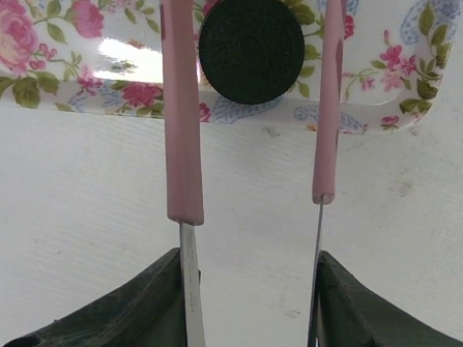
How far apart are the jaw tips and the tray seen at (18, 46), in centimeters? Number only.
14.7
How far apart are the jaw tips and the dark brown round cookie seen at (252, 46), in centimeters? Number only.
9.3
